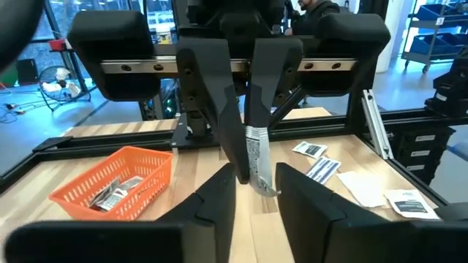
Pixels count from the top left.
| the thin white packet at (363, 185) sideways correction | right: 20.8 cm |
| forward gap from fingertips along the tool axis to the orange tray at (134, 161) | 32.1 cm |
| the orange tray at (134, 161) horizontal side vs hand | left |
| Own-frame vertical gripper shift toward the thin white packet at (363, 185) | down |
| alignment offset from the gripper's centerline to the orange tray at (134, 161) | left: 21.1 cm; down: 15.5 cm |
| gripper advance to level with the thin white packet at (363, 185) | 25.4 cm |
